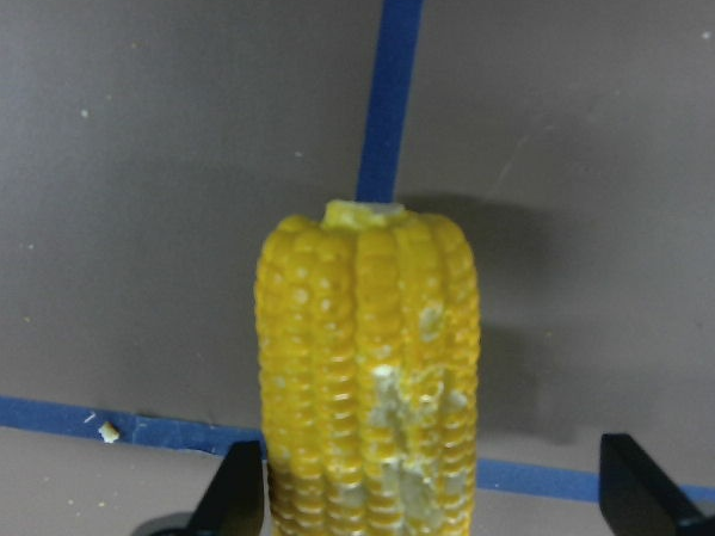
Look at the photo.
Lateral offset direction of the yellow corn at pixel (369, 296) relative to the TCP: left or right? That's left.
